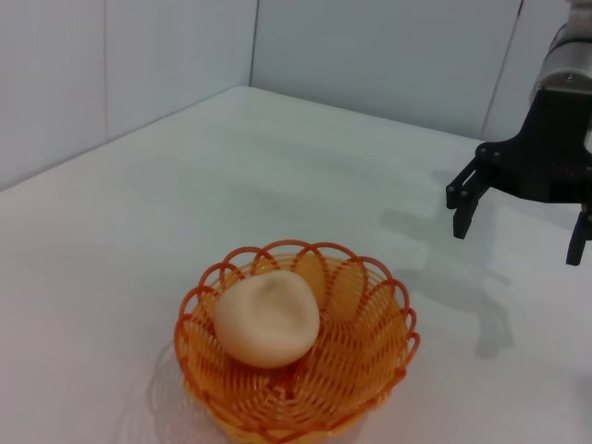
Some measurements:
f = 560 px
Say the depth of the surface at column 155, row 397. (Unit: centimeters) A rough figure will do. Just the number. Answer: 34
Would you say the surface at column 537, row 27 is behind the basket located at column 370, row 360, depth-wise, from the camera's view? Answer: Yes.
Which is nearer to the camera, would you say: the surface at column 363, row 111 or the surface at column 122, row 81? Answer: surface at column 122, row 81
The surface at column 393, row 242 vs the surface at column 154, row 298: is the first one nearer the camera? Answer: No.
